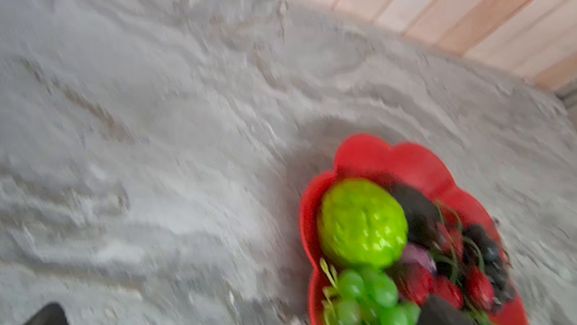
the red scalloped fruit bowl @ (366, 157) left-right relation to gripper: right
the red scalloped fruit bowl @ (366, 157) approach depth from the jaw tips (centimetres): 24.2
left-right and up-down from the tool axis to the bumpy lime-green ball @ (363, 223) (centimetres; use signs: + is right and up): +10.3, -11.9
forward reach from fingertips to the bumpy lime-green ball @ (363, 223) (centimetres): 16.3
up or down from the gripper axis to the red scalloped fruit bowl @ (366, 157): down
